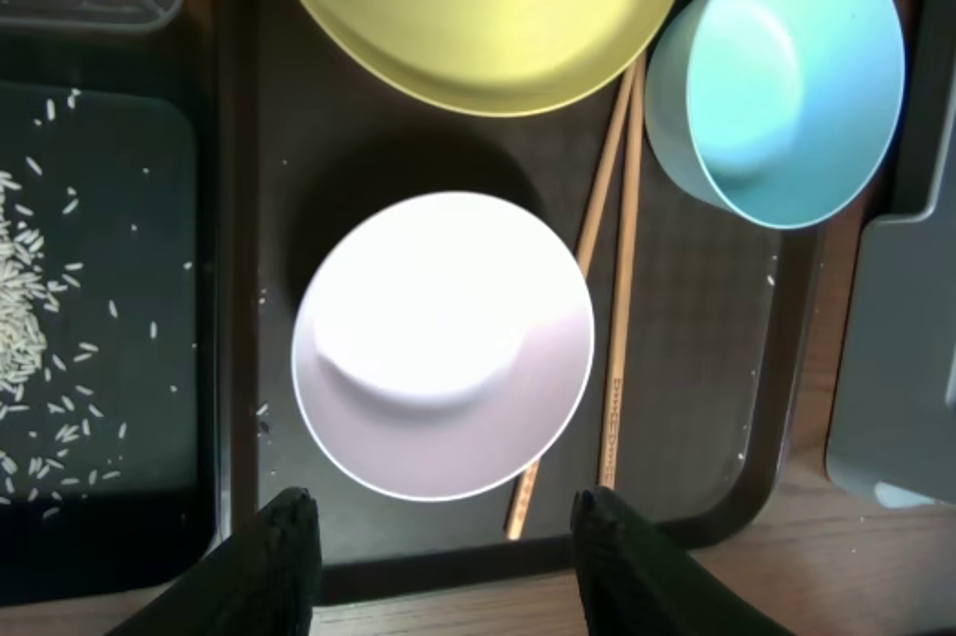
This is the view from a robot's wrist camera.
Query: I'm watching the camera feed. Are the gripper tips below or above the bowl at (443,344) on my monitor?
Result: Below.
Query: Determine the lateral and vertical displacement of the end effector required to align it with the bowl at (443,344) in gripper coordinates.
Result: Right 1 mm, down 61 mm.
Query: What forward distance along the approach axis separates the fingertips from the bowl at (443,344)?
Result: 163 mm.
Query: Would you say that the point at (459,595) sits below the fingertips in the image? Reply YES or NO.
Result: YES.
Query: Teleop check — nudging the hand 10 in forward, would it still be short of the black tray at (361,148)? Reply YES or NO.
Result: NO.
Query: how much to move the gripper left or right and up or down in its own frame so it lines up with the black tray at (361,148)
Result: Left 33 mm, up 24 mm.
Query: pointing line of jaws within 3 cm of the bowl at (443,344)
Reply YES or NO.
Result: NO.
